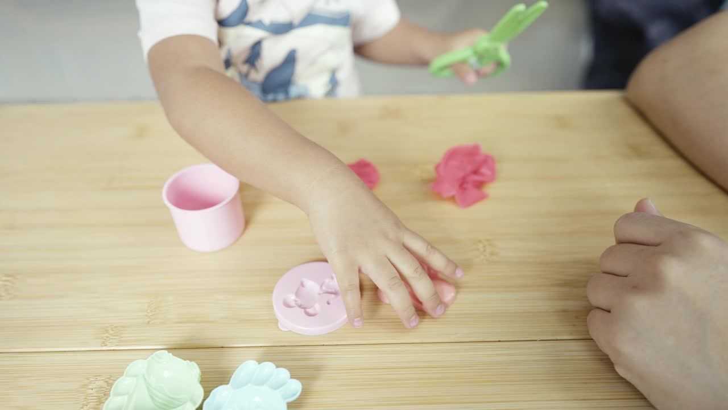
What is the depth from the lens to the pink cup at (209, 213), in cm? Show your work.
Opposite edges: (203, 163), (203, 252)
True span across the view ≈ 9.5 cm
Span in pixels = 252 − 163 = 89 px
Focal length ≈ 490 px
Distance = focal length × true span ÷ span in pixels = 490 × 9.5 ÷ 89 = 52.3 cm
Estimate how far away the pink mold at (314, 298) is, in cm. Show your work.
Opposite edges: (272, 300), (343, 300)
True span across the view ≈ 6.7 cm
Span in pixels = 343 − 272 = 71 px
Distance = focal length × true span ÷ span in pixels = 490 × 6.7 ÷ 71 = 46.2 cm
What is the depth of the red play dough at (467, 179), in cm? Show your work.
Opposite edges: (435, 176), (496, 176)
True span across the view ≈ 7.3 cm
Span in pixels = 496 − 435 = 61 px
Distance = focal length × true span ÷ span in pixels = 490 × 7.3 ÷ 61 = 58.6 cm
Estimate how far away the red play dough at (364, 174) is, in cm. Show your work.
Opposite edges: (350, 163), (374, 188)
True span across the view ≈ 4.2 cm
Span in pixels = √((374 − 350)² + (188 − 163)²) = 35 px
Distance = focal length × true span ÷ span in pixels = 490 × 4.2 ÷ 35 = 58.8 cm
